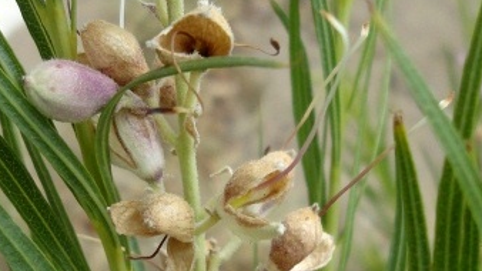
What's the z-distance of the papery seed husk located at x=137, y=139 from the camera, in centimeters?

I'd estimate 20.9 cm.

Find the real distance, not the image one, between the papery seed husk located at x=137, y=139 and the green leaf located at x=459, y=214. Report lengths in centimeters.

Approximately 4.9 cm.

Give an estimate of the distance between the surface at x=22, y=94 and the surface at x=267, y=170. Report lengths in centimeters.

About 3.5 cm apart.

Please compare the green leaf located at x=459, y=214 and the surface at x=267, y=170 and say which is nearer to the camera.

It looks like the green leaf located at x=459, y=214 is nearer.

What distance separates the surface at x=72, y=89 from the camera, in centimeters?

The surface at x=72, y=89 sits about 19.8 cm away.

